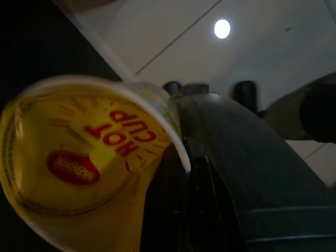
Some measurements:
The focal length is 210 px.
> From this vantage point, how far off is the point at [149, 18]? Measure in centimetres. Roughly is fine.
54 centimetres.
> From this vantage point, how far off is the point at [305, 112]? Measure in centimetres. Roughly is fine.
27 centimetres.
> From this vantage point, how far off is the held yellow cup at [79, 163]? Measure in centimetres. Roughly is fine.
12 centimetres.
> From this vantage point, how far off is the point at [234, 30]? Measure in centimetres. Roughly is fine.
58 centimetres.
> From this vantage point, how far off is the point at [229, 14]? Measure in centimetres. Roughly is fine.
57 centimetres.
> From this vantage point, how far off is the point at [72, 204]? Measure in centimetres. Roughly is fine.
11 centimetres.
